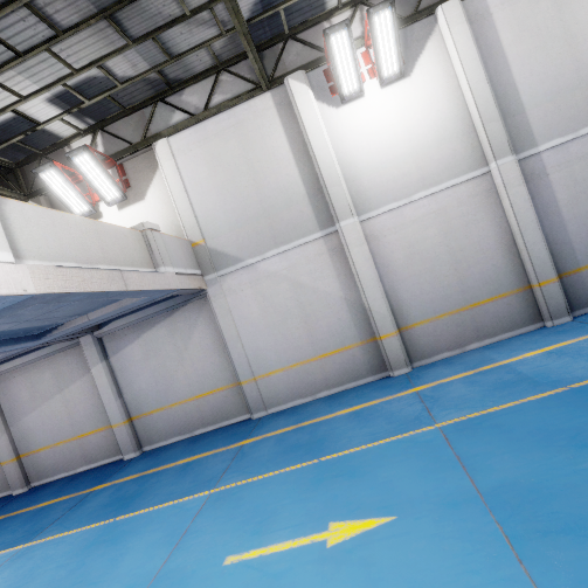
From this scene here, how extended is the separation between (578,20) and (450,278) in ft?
21.2

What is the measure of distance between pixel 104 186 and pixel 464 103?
30.7 ft

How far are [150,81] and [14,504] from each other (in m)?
12.0

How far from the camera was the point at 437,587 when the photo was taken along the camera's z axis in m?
2.96

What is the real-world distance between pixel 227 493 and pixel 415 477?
3197 millimetres

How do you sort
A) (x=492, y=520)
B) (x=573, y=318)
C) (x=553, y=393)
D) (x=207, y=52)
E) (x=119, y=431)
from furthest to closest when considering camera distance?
1. (x=119, y=431)
2. (x=207, y=52)
3. (x=573, y=318)
4. (x=553, y=393)
5. (x=492, y=520)

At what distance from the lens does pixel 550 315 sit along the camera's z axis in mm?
8777

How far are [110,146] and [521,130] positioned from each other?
10.7 meters

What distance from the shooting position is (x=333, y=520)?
4.35 meters

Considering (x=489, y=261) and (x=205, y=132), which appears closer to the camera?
(x=489, y=261)

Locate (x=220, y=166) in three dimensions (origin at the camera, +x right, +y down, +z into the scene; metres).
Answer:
(-1.96, -3.37, 10.15)

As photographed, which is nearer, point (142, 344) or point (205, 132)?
point (205, 132)

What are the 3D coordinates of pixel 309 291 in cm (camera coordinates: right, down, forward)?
(40, -4, 987)

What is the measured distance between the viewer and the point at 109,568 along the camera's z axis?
5.10 m

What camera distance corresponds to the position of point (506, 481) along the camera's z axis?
3.95m

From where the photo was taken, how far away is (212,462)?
25.9 ft

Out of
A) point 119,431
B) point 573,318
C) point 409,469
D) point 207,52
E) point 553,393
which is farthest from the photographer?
point 119,431

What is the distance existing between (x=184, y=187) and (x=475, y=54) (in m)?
7.81

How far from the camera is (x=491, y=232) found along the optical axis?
9148mm

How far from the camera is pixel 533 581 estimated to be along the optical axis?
272 cm

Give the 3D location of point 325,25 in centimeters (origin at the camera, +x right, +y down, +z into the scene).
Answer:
(80, -673, 968)

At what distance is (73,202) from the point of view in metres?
10.3

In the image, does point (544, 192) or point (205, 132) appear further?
point (205, 132)
